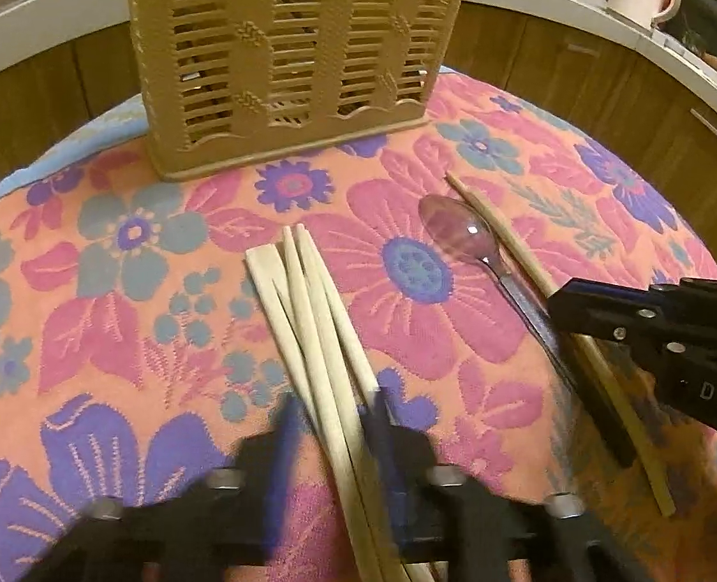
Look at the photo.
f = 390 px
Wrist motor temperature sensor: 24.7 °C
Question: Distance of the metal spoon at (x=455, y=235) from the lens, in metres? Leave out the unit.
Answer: 0.193

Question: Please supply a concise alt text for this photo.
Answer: Chopsticks and a spoon lie on a floral tablecloth in front of a tan slotted basket.

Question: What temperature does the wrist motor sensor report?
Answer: 24.7 °C

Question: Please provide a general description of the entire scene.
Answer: A table covered with a colorful floral cloth holds a tan slotted basket, a bundle of pale chopsticks, and a spoon lying beside another chopstick. Dark gripper parts are visible at the bottom and right edges of the photo. Wooden cabinets and a pale countertop appear in the background.

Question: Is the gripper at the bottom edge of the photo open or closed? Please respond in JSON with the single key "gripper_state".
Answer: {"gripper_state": "open"}

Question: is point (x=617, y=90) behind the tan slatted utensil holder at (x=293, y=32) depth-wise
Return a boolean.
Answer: True

